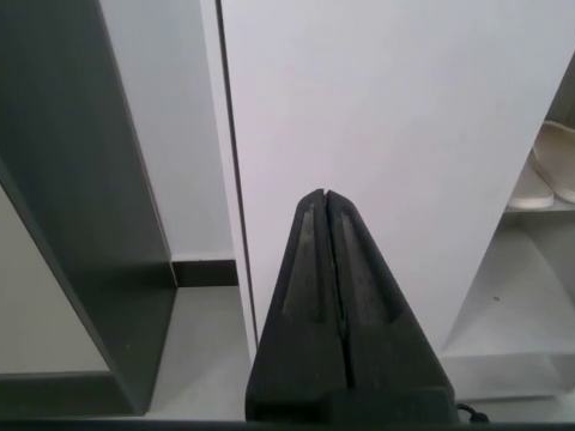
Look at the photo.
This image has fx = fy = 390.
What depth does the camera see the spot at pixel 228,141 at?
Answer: Along the camera's viewing axis, the spot at pixel 228,141 is 0.32 metres out.
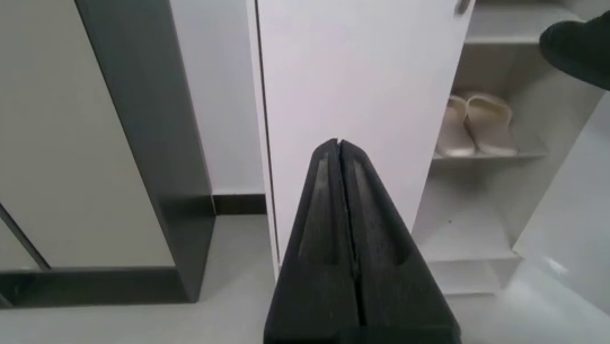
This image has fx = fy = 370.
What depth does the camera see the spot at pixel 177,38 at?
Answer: Along the camera's viewing axis, the spot at pixel 177,38 is 0.71 metres out.
